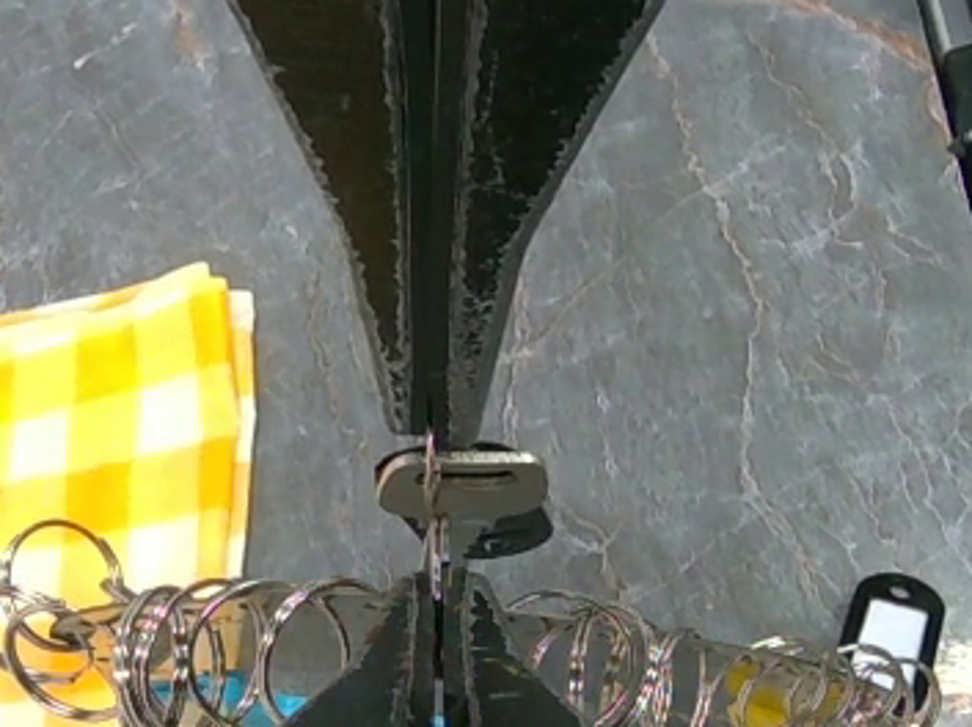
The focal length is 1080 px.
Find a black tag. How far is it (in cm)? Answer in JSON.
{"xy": [885, 623], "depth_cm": 27.3}
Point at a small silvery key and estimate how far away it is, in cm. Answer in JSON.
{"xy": [491, 480], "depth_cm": 15.0}
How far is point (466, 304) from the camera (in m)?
0.11
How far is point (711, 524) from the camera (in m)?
0.30
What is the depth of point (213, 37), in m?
0.44
